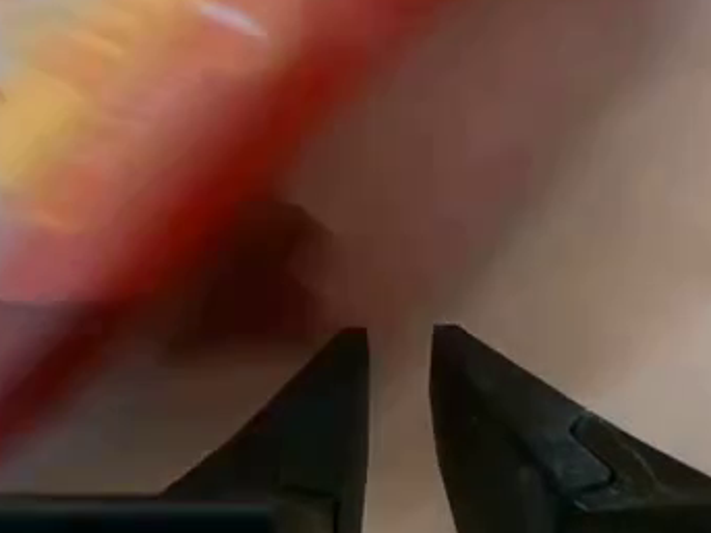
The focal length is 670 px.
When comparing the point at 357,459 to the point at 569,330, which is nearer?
the point at 357,459

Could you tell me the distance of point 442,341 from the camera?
99 mm

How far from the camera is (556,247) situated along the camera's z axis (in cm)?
13.9

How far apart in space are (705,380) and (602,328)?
0.020m

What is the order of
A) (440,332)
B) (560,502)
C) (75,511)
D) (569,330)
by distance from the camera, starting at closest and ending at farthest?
(75,511), (560,502), (440,332), (569,330)

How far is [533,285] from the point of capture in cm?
13.9

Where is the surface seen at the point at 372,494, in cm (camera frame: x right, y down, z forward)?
(0.3, 4.5, 13.5)

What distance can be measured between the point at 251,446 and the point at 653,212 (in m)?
0.103

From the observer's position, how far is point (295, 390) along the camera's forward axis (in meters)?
0.082

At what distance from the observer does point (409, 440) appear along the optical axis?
136mm

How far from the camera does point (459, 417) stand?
0.287 ft

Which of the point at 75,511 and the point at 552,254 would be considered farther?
the point at 552,254

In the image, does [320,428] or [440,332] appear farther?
[440,332]

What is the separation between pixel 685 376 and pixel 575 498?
79 mm

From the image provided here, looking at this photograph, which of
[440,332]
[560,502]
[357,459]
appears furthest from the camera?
[440,332]

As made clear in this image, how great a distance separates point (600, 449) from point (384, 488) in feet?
0.248

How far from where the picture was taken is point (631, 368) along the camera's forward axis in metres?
0.129

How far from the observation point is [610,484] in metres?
0.060

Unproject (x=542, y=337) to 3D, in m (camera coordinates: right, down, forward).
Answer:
(0.037, 0.014, 0.135)

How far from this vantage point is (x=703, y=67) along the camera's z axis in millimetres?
152

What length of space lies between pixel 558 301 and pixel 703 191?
3.6 cm

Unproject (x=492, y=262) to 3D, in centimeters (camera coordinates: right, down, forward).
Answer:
(2.8, -0.1, 14.0)

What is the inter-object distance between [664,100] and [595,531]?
0.124 meters
